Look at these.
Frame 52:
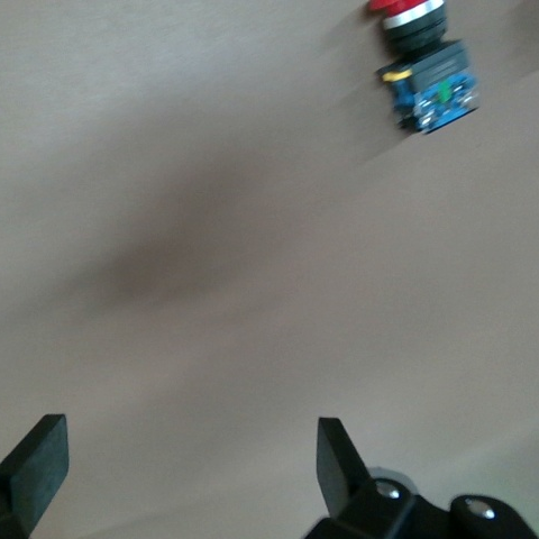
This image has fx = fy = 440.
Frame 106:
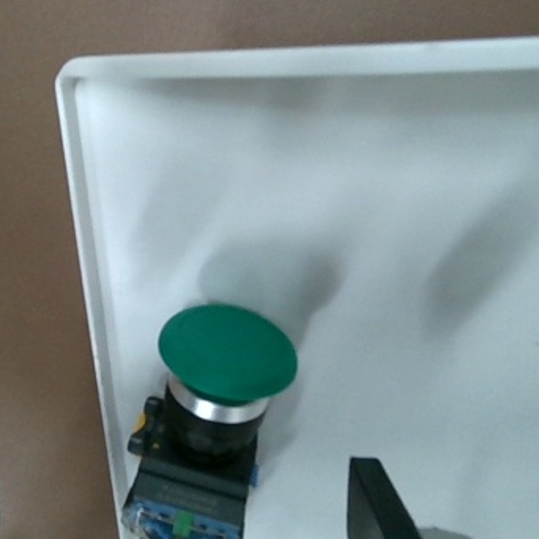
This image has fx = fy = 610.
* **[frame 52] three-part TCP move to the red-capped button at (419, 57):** right by 118 mm, up by 167 mm and forward by 91 mm
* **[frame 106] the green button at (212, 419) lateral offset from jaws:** right by 9 mm
